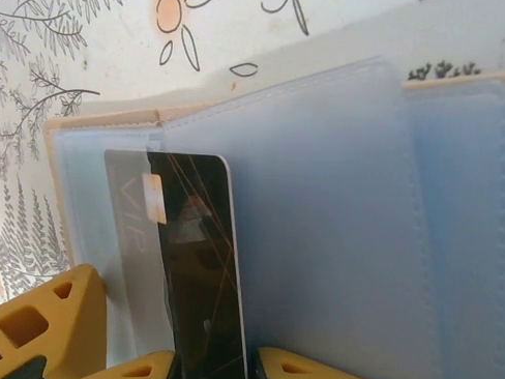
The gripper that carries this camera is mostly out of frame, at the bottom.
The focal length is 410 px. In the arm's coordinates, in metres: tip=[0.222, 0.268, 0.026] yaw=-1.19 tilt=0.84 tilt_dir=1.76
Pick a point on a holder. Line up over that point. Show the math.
Holder: at (337, 211)
Where the gripper would land: (216, 369)
Offset right in the picture ≈ 0.020 m
Offset up in the picture ≈ 0.038 m
Picture right, in the arm's axes = (cos(yaw), sin(yaw)) = (cos(-1.19), sin(-1.19)) = (0.372, -0.928)
Picture up, in the arm's axes = (-sin(yaw), cos(yaw)) = (0.928, 0.372)
Move = offset right × picture right + offset up × picture up = 0.020 × (0.372, -0.928) + 0.038 × (0.928, 0.372) = (0.043, -0.004) m
Goal = tip + move = (0.222, 0.268) + (0.043, -0.004) = (0.265, 0.264) m
Distance to move = √(0.043² + (-0.004)²) = 0.043 m
Already lined up (within 0.02 m)? 0.043 ≥ 0.02, so no
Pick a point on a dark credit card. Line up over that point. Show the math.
Dark credit card: at (203, 284)
Where the gripper would land: (216, 369)
Offset right in the picture ≈ -0.001 m
Offset up in the picture ≈ 0.021 m
Picture right, in the arm's axes = (cos(yaw), sin(yaw)) = (cos(-1.19), sin(-1.19)) = (0.372, -0.928)
Picture up, in the arm's axes = (-sin(yaw), cos(yaw)) = (0.928, 0.372)
Move = offset right × picture right + offset up × picture up = -0.001 × (0.372, -0.928) + 0.021 × (0.928, 0.372) = (0.019, 0.009) m
Goal = tip + move = (0.222, 0.268) + (0.019, 0.009) = (0.241, 0.277) m
Distance to move = √(0.019² + 0.009²) = 0.021 m
Already lined up (within 0.02 m)? 0.021 ≥ 0.02, so no
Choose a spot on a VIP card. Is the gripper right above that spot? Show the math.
VIP card: at (128, 242)
Where the gripper would land: (216, 369)
Offset right in the picture ≈ -0.040 m
Offset up in the picture ≈ 0.018 m
Picture right, in the arm's axes = (cos(yaw), sin(yaw)) = (cos(-1.19), sin(-1.19)) = (0.372, -0.928)
Picture up, in the arm's axes = (-sin(yaw), cos(yaw)) = (0.928, 0.372)
Move = offset right × picture right + offset up × picture up = -0.040 × (0.372, -0.928) + 0.018 × (0.928, 0.372) = (0.002, 0.044) m
Goal = tip + move = (0.222, 0.268) + (0.002, 0.044) = (0.224, 0.312) m
Distance to move = √(0.002² + 0.044²) = 0.044 m
Lined up (within 0.02 m)? 0.044 ≥ 0.02, so no
